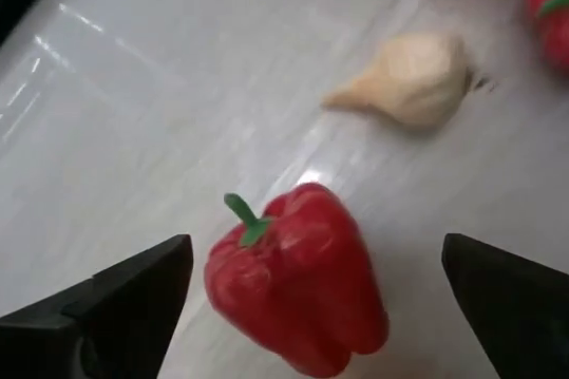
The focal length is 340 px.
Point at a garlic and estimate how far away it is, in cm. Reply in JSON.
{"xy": [409, 77], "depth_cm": 15.4}
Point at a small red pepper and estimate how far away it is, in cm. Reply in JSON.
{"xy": [299, 279], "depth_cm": 11.7}
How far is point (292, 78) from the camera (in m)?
0.202
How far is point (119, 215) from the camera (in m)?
0.211
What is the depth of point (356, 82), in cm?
17.7
